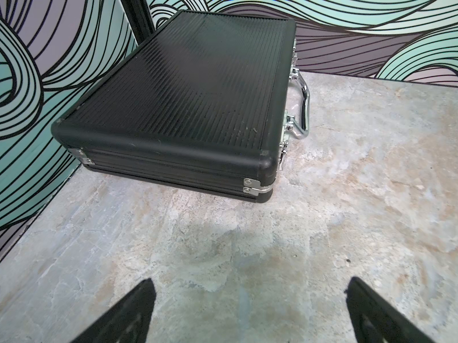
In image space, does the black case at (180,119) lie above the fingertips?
Yes.

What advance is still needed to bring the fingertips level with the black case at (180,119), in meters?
0.132 m forward.

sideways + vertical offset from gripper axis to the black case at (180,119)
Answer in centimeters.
It's 6.9 cm left and 4.8 cm up in the gripper's frame.

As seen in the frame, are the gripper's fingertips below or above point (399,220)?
In the frame, the gripper's fingertips are below point (399,220).

